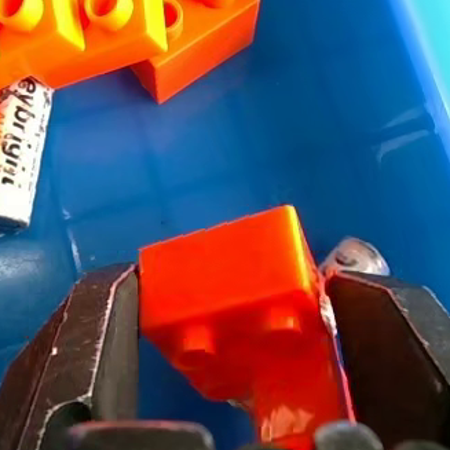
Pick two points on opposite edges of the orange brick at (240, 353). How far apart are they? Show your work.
Real size ≈ 2.9 cm
Edges: (181, 371), (331, 326)
Size in the image = √((331 − 181)² + (371 − 326)²) = 157 px
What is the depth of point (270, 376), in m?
0.105
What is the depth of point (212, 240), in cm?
10.1
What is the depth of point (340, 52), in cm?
14.2
